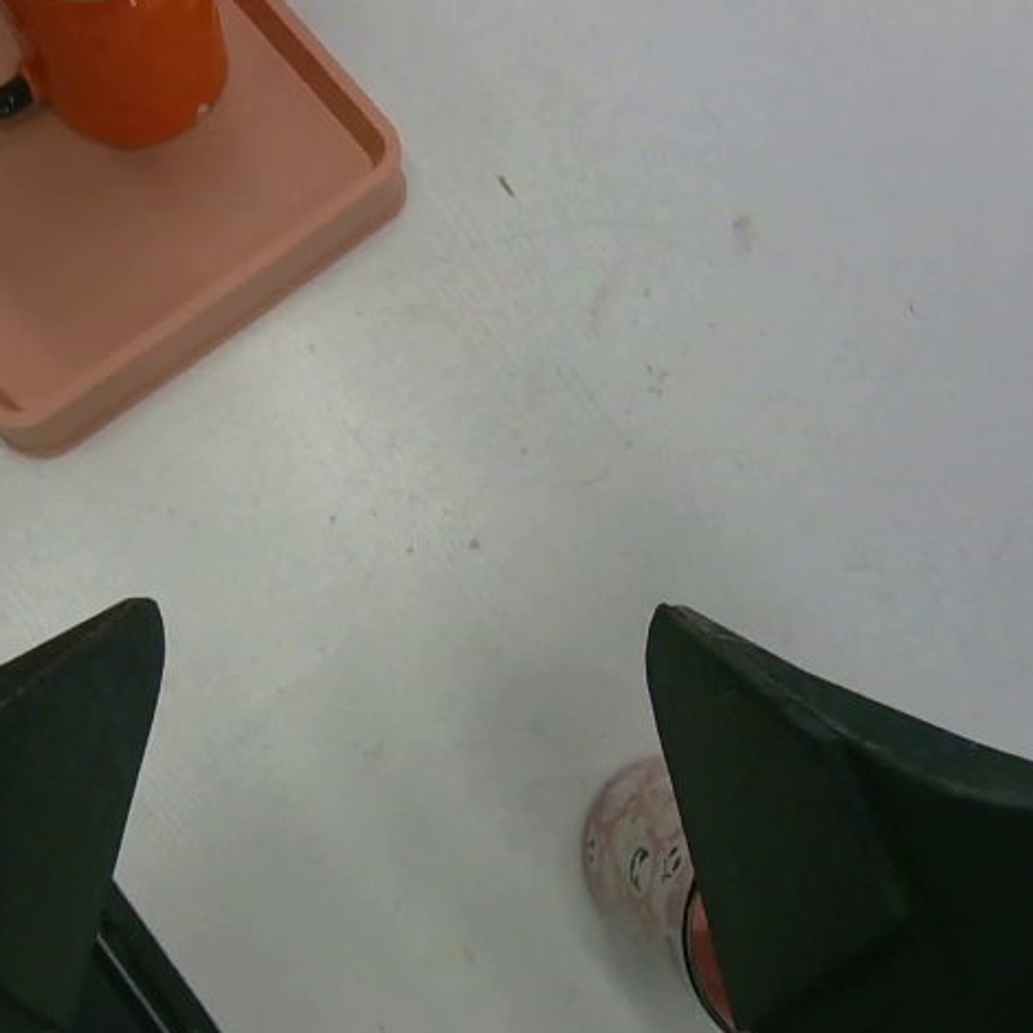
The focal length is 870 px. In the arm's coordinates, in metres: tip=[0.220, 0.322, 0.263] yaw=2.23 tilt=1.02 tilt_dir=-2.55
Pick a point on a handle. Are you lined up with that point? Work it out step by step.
Handle: at (3, 100)
Going straight down, the gripper lands at: (354, 634)
Offset right in the picture: about -0.162 m
Offset up in the picture: about 0.235 m
Picture right, in the arm's axes = (cos(yaw), sin(yaw)) = (cos(2.23), sin(2.23)) = (-0.612, 0.790)
Picture up, in the arm's axes = (-sin(yaw), cos(yaw)) = (-0.790, -0.612)
Move = offset right * picture right + offset up * picture up = -0.162 * (-0.612, 0.790) + 0.235 * (-0.790, -0.612) = (-0.087, -0.272) m
Target = tip + move = (0.220, 0.322) + (-0.087, -0.272) = (0.133, 0.050) m
Length of the move = sqrt((-0.087)^2 + (-0.272)^2) = 0.286 m
Lined up (within 0.02 m)? 0.286 >= 0.02, so no
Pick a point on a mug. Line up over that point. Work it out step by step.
Mug: at (126, 64)
Going straight down, the gripper lands at: (354, 634)
Offset right in the picture: about -0.102 m
Offset up in the picture: about 0.233 m
Picture right, in the arm's axes = (cos(yaw), sin(yaw)) = (cos(2.23), sin(2.23)) = (-0.612, 0.790)
Picture up, in the arm's axes = (-sin(yaw), cos(yaw)) = (-0.790, -0.612)
Move = offset right * picture right + offset up * picture up = -0.102 * (-0.612, 0.790) + 0.233 * (-0.790, -0.612) = (-0.122, -0.223) m
Target = tip + move = (0.220, 0.322) + (-0.122, -0.223) = (0.098, 0.099) m
Length of the move = sqrt((-0.122)^2 + (-0.223)^2) = 0.254 m
Lined up to begin with (within 0.02 m)? 0.254 >= 0.02, so no
